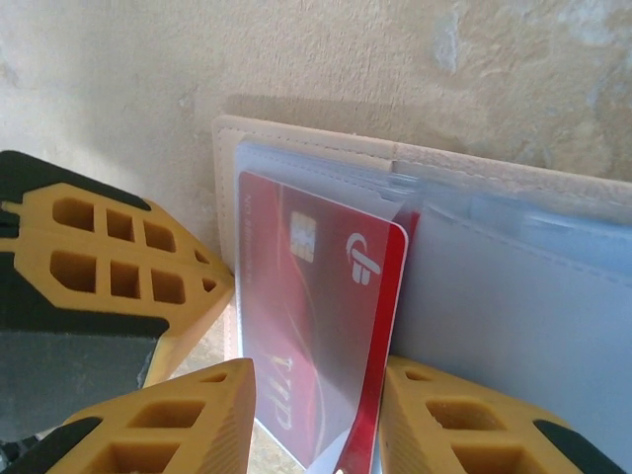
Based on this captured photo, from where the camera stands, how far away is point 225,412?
0.221 ft

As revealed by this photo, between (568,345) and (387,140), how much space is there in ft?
0.186

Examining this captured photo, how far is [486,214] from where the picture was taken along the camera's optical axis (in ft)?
0.263

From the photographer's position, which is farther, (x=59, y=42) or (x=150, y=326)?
(x=59, y=42)

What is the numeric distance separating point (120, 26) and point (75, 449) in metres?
0.137

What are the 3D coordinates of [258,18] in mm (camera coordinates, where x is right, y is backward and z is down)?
(-15, -104, -58)

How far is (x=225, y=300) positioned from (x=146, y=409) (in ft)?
0.177

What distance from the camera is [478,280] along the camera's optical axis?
0.265 feet

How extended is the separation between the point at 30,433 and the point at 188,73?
0.111 meters

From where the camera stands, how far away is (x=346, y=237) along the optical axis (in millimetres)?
83

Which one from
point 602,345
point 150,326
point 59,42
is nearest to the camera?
point 602,345

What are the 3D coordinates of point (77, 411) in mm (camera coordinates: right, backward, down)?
(-62, -101, 46)

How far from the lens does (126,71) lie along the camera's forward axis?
5.57 inches

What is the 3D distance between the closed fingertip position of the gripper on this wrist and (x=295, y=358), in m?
0.012

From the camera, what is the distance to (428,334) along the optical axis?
0.283 feet

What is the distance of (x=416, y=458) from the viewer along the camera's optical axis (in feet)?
0.199

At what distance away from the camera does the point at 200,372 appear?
82 millimetres

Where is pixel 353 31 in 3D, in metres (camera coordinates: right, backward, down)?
(0.009, -0.090, -0.047)

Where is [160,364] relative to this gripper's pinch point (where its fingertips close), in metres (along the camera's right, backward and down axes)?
(-0.040, -0.006, 0.000)

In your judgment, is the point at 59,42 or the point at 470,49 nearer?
the point at 470,49

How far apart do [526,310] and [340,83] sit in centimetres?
6.6

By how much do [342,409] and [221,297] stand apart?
0.047 m

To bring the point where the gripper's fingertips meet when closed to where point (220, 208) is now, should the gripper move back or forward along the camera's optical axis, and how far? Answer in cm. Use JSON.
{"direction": "forward", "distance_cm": 3.7}

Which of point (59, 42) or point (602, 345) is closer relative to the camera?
point (602, 345)

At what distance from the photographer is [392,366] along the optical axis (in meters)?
0.085

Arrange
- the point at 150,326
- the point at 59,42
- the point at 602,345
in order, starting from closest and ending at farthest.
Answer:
the point at 602,345 < the point at 150,326 < the point at 59,42

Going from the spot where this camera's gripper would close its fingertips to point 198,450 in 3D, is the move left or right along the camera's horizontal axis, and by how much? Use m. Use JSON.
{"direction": "left", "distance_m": 0.017}
